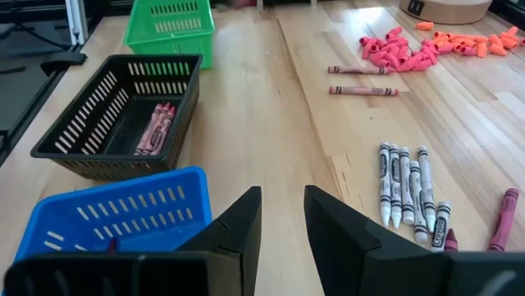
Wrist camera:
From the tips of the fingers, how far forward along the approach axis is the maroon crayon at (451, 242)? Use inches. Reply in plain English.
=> Only counting the approach direction, the maroon crayon at (451, 242) is forward of the fingertip plane by 3 in.
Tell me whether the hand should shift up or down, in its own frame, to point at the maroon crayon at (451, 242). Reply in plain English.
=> To aim directly at the maroon crayon at (451, 242), the end effector must shift, in its own frame, down.
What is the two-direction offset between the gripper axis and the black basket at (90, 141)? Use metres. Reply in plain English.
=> Aligning the claw with the black basket at (90, 141) in the gripper's frame takes 0.18 m left and 0.03 m down.
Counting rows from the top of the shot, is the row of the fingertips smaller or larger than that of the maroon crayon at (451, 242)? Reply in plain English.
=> The row number is smaller for the fingertips.
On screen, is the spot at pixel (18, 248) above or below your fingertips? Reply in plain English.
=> In the picture, the spot at pixel (18, 248) is below the fingertips.
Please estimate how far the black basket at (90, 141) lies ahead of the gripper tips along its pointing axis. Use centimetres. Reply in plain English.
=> In the gripper's forward direction, the gap from the tips to the black basket at (90, 141) measures 15 cm.
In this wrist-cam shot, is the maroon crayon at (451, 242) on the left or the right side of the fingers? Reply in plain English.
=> In this image, the maroon crayon at (451, 242) sits on the gripper's right.
